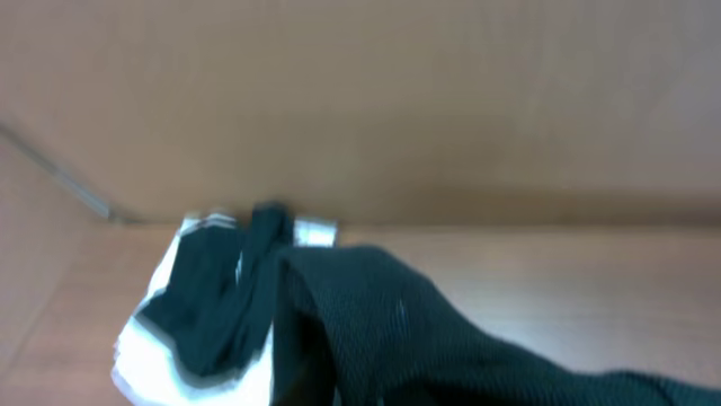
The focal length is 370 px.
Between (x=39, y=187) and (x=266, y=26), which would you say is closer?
(x=266, y=26)

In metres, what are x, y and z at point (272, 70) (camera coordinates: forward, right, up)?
(0.406, -0.100, 0.148)

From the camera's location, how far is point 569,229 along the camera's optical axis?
64.0 centimetres

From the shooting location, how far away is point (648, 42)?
0.346 meters

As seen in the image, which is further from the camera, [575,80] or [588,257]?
[588,257]

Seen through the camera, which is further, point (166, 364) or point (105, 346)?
point (105, 346)

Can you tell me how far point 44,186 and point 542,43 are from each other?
2.652 feet

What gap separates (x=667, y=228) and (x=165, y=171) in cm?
85.5

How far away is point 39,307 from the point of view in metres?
0.653

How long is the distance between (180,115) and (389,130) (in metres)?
0.277

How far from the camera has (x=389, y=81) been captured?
1.332 ft

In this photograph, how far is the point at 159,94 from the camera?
17.82 inches

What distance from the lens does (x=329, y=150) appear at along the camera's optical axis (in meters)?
0.518

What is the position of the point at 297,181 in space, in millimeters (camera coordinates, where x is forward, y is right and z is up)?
(589, -102, 37)

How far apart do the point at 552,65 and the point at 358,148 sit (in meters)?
0.250

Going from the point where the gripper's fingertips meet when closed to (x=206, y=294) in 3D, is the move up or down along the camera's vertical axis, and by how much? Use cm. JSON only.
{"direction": "down", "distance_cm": 9.1}

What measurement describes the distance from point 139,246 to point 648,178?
34.83 inches

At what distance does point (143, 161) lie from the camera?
58.2cm

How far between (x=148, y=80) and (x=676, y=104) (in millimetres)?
611

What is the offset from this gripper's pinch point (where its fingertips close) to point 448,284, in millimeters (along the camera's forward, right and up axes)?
(509, 145, -100)

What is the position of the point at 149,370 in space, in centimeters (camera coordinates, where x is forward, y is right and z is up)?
(49.6, -29.1, -22.8)

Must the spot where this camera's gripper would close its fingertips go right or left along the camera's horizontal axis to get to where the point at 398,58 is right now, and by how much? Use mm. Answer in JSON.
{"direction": "right", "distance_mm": 39}

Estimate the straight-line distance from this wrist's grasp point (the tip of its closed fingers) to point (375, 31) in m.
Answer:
0.329

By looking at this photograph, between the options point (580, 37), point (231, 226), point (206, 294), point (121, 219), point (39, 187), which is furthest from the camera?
point (121, 219)

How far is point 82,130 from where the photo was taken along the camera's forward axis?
531mm

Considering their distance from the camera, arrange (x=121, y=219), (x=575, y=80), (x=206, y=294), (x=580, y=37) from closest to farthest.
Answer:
1. (x=580, y=37)
2. (x=575, y=80)
3. (x=206, y=294)
4. (x=121, y=219)

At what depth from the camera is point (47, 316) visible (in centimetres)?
64.7
